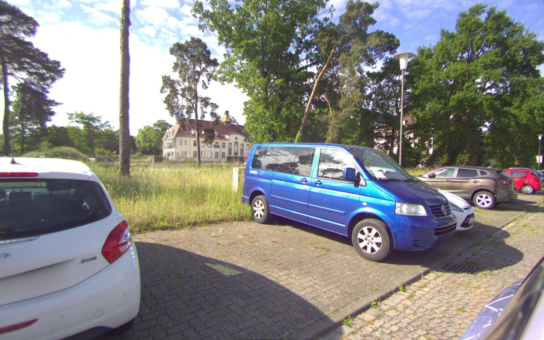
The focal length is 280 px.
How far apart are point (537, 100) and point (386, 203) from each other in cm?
5112

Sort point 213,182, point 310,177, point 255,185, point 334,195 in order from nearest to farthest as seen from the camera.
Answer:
point 334,195, point 310,177, point 255,185, point 213,182

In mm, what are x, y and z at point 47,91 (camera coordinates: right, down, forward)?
(-29226, -9645, 37260)

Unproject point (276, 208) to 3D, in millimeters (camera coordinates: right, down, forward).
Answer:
(187, 926, 6465)

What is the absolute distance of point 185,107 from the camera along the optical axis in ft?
158

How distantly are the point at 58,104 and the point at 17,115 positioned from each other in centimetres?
450

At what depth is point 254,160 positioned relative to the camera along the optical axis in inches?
284

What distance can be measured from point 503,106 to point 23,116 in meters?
65.3

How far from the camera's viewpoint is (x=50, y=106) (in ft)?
119

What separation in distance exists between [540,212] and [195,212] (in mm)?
12053

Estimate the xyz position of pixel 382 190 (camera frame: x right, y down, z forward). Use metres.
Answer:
(1.84, 0.37, 4.56)

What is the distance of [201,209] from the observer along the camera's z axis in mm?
7111

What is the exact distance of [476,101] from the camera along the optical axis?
1609 inches

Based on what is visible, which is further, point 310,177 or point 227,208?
point 227,208

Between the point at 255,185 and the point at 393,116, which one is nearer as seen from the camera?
the point at 255,185

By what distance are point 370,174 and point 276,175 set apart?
7.50 feet

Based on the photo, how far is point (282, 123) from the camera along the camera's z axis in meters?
36.1

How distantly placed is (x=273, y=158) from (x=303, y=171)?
112 centimetres

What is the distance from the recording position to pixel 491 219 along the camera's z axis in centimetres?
851

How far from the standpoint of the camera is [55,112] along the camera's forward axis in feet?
122

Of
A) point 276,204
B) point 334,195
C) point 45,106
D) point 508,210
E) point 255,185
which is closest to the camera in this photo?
point 334,195

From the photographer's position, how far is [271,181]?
21.7ft
